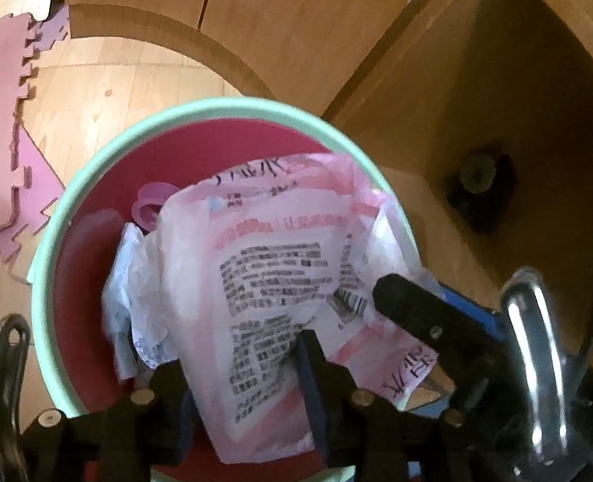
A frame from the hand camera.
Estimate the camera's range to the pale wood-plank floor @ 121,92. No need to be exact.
The distance from the camera to the pale wood-plank floor @ 121,92 is 17 inches.
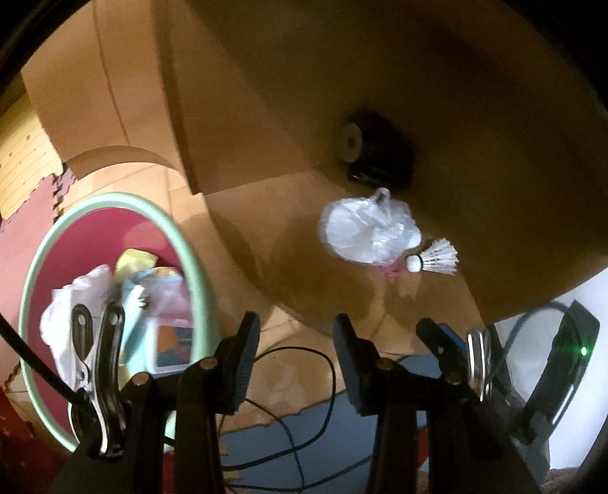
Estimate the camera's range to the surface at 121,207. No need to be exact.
The distance from the camera to the surface at 121,207 is 7 inches.
